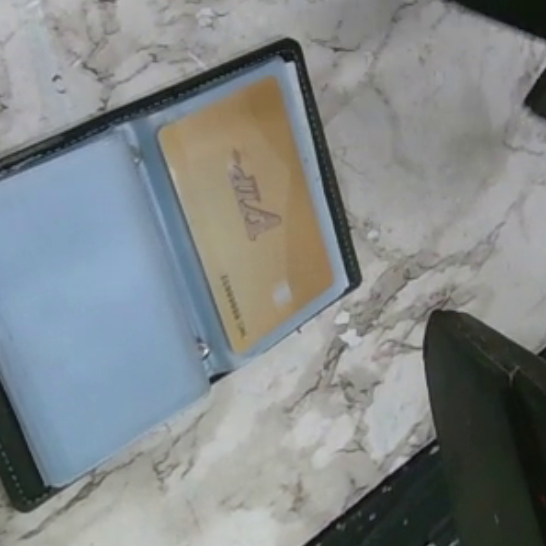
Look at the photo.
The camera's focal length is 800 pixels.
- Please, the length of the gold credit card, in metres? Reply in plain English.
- The maximum extent of the gold credit card is roughly 0.083 m.
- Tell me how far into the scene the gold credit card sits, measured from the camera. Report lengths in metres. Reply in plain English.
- From the lens, the gold credit card is about 0.273 m away.
